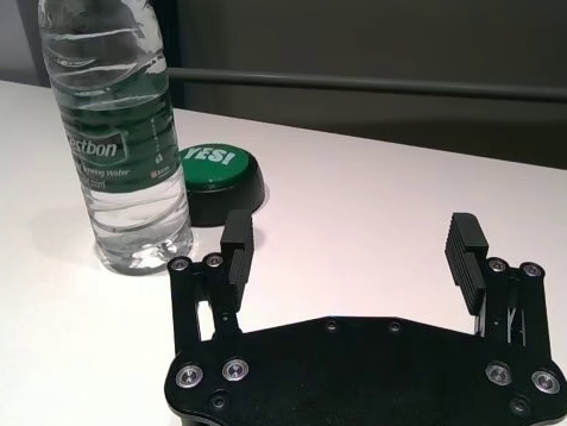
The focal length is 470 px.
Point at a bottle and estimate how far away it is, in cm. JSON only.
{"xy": [99, 27], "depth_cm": 23.4}
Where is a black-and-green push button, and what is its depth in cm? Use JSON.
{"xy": [224, 174], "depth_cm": 37.1}
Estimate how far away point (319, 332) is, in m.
0.11
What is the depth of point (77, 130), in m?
0.26
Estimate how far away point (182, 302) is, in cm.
13.4
